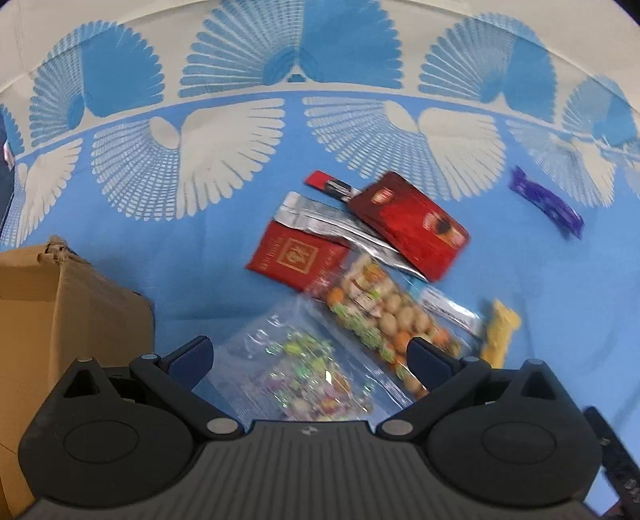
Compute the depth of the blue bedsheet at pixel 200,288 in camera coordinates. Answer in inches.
Close to 9.8 in.
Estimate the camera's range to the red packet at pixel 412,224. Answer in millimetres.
259 mm.
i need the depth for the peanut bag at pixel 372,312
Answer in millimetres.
222 mm, roughly.
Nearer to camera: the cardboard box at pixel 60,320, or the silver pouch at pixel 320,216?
I'd say the cardboard box.
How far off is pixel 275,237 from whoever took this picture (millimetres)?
It's about 263 mm away.
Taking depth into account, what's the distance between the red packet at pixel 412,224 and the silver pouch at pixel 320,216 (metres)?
About 0.085 m apart.
